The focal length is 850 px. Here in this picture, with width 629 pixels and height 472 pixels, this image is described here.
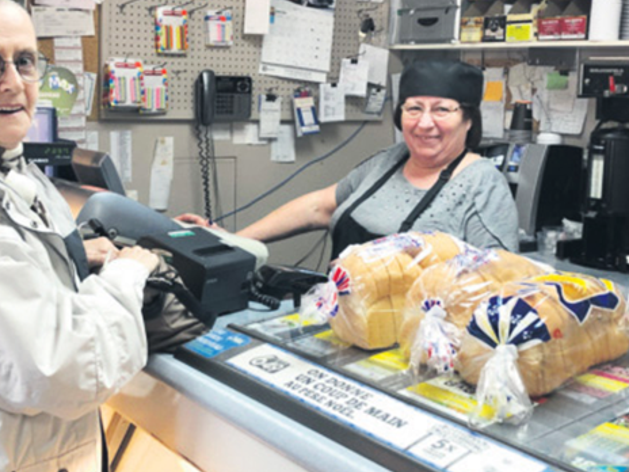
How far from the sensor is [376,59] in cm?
476

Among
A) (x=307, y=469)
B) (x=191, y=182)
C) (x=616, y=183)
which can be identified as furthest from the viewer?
(x=191, y=182)

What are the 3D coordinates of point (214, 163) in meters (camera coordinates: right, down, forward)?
(-0.50, -0.36, 4.25)

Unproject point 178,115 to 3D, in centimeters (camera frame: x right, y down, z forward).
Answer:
(-65, -58, 408)

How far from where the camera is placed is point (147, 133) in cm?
400

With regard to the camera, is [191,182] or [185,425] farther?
[191,182]

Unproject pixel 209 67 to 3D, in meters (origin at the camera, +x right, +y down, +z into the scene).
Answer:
(-0.51, -0.82, 4.15)

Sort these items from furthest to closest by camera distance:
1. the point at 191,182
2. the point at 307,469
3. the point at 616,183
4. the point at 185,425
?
the point at 191,182, the point at 616,183, the point at 185,425, the point at 307,469

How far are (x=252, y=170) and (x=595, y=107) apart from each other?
1.68 m

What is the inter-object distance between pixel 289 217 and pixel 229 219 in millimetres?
1309

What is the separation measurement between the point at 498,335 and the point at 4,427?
863mm

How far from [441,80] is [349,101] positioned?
2.10 m

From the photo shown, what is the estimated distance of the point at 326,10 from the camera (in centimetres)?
453

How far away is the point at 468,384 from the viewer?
142cm

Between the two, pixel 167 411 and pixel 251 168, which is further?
pixel 251 168

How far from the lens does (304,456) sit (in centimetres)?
131

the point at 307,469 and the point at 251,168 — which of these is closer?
the point at 307,469

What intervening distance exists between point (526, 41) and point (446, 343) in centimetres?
287

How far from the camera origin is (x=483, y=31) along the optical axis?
13.9 feet

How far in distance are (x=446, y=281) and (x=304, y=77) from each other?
3145 mm

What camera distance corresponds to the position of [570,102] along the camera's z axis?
4.05m

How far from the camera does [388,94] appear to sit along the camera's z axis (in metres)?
4.88

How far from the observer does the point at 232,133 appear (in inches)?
170
